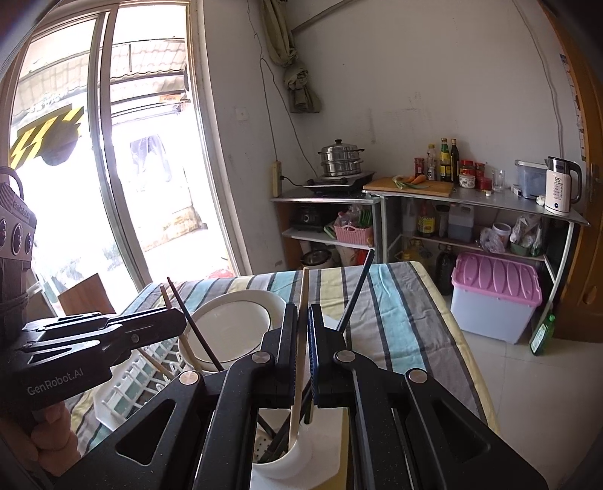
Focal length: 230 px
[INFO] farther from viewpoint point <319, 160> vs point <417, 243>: Point <319, 160>
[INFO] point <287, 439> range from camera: 0.5 ft
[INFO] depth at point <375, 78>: 3.8 ft
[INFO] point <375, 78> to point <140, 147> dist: 8.7 ft
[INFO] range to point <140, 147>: 7.0 ft
